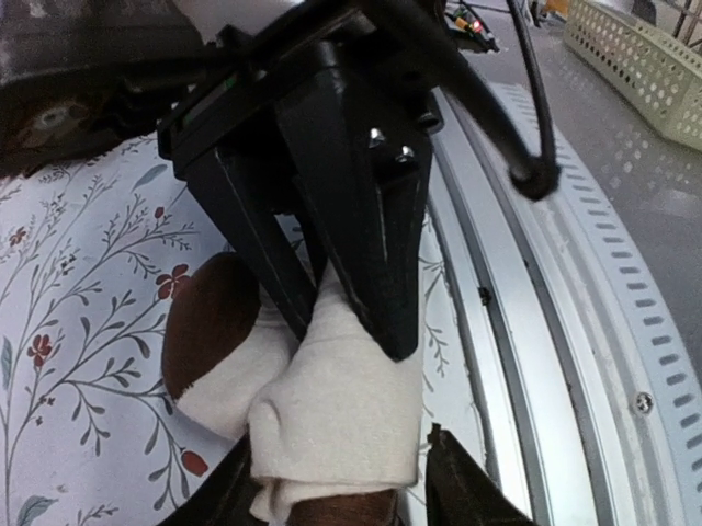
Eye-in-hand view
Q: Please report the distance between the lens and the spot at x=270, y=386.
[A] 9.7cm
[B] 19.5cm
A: A
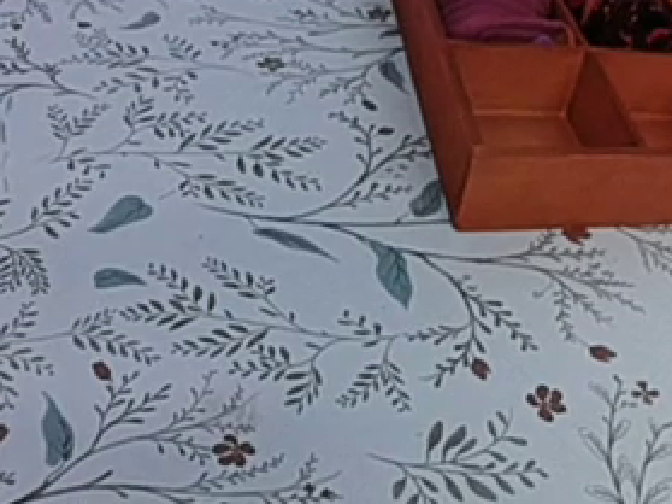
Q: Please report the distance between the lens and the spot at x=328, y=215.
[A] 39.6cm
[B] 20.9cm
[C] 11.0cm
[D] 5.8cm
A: A
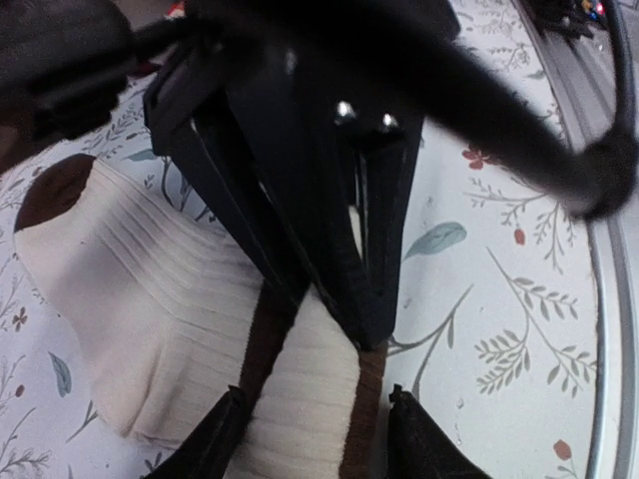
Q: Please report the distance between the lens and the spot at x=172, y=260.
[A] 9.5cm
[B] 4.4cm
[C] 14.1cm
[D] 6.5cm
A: C
